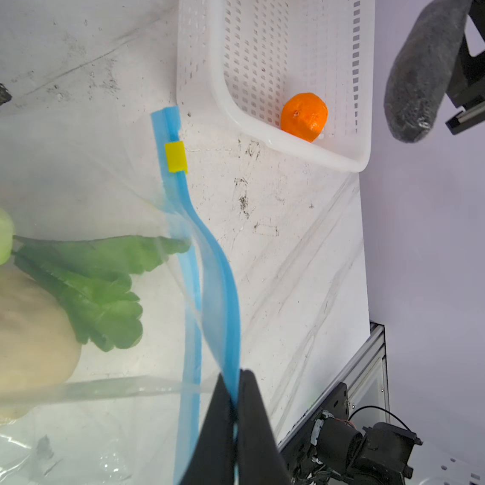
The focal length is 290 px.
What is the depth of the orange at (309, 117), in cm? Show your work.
Physical size ~ 5.8 cm
Edge pixels: (284, 106), (325, 124)
Size in pixels = sqrt((325 - 284)**2 + (124 - 106)**2) = 45 px
Distance = focal length * physical size / size in pixels = 290 * 5.8 / 45 = 37.4 cm
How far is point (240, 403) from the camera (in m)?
0.077
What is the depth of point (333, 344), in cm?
52.0
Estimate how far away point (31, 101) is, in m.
0.208
